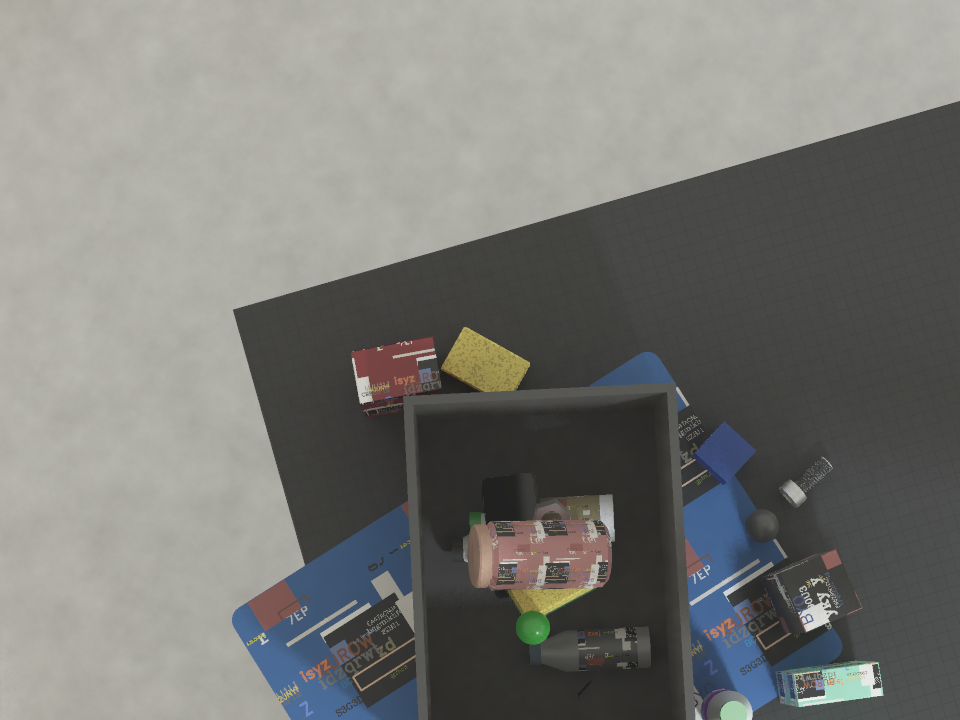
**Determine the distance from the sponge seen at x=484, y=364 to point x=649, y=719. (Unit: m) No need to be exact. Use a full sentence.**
The 3D distance between the sponge seen at x=484, y=364 and point x=649, y=719 comes to 0.5 m.

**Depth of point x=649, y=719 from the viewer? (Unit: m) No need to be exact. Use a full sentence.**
The camera is separated from point x=649, y=719 by 3.0 m.

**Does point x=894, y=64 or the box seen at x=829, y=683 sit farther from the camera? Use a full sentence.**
Of point x=894, y=64 and the box seen at x=829, y=683, the more remote from the camera is point x=894, y=64.

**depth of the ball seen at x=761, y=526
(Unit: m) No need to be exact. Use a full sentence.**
In this image, the depth of the ball seen at x=761, y=526 is roughly 3.0 m.

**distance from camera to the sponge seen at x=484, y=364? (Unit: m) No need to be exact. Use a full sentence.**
In camera coordinates, the sponge seen at x=484, y=364 has a depth of 3.1 m.

